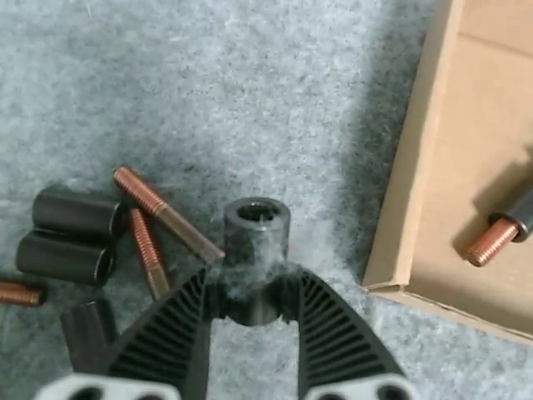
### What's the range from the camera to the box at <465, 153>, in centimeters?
18.6 cm from the camera.

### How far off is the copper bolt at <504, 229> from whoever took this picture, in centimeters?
About 16.6 cm.

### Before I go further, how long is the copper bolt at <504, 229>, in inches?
I'd guess 1.0 in.

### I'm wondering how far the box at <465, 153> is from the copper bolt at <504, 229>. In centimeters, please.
My estimate is 4.2 cm.

